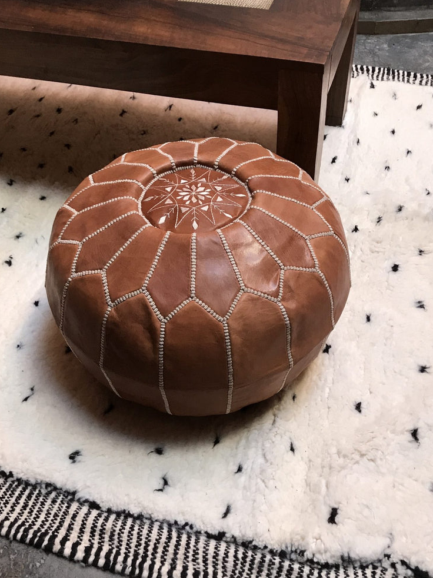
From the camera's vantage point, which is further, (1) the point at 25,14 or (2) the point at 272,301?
(1) the point at 25,14

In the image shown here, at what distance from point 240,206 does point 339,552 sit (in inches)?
26.3

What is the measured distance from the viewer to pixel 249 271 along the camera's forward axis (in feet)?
4.08

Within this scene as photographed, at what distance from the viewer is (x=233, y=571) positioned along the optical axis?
4.08 feet

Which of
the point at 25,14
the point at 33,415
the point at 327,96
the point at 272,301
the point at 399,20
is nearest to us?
the point at 272,301

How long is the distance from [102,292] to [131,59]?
722 millimetres

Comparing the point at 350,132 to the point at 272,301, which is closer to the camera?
the point at 272,301

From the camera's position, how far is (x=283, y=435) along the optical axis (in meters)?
1.42

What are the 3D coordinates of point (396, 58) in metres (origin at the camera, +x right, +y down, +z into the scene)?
(0.70, -0.90, 2.63)

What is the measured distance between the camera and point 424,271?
1.75 m

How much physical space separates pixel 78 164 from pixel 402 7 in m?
1.60

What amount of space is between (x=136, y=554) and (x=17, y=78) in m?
1.88

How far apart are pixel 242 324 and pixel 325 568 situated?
46 centimetres

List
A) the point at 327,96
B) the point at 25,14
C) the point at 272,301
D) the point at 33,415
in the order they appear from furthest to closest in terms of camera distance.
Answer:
the point at 327,96 → the point at 25,14 → the point at 33,415 → the point at 272,301

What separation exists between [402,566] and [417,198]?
109 centimetres

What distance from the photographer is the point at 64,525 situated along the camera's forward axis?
131cm

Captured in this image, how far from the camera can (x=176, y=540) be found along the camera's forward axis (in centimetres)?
128

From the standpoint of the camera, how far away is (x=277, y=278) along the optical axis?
1.26 meters

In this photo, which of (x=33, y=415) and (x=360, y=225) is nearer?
(x=33, y=415)

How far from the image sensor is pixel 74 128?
2.26 meters

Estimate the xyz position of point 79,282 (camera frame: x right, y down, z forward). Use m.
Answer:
(-0.26, -0.01, 1.29)

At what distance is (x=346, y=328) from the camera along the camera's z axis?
163cm

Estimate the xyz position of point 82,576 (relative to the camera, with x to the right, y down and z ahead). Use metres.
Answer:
(-0.25, 0.53, 1.26)
